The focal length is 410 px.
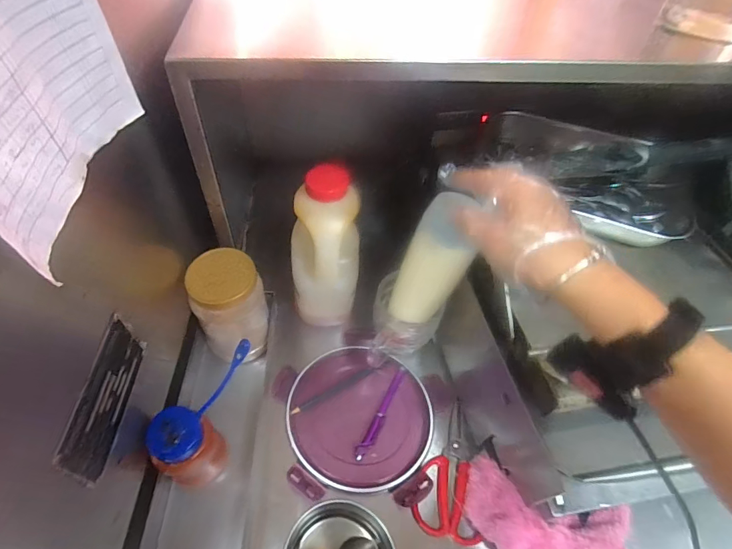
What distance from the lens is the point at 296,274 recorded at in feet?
2.016

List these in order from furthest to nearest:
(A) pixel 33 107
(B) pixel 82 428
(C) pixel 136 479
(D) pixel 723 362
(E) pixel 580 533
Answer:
(E) pixel 580 533 → (C) pixel 136 479 → (B) pixel 82 428 → (D) pixel 723 362 → (A) pixel 33 107

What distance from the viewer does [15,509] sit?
251 mm

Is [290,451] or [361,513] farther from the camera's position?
[290,451]

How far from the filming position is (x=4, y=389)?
0.785 ft

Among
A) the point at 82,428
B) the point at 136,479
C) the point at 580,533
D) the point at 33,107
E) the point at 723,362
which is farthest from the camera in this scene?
the point at 580,533

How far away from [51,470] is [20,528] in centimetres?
3.8

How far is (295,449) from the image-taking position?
552 mm

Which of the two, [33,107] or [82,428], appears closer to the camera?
[33,107]

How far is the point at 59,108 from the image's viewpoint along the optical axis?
9.99 inches

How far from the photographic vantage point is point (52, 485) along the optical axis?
0.285 metres

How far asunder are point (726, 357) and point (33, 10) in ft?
1.598

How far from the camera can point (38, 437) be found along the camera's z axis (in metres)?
0.270

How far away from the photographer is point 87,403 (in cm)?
32.7

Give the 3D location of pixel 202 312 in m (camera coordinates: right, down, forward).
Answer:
(-0.219, 0.050, 0.531)

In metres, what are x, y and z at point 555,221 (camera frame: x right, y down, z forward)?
(0.150, -0.042, 0.347)

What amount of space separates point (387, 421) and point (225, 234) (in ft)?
1.161

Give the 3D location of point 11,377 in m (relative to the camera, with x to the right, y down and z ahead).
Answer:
(-0.229, 0.067, 0.245)

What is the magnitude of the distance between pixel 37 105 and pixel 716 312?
0.812m

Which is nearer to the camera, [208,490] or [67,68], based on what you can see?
[67,68]

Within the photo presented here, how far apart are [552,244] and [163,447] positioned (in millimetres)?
424

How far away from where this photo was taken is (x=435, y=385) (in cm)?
64.2

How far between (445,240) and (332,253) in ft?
0.482
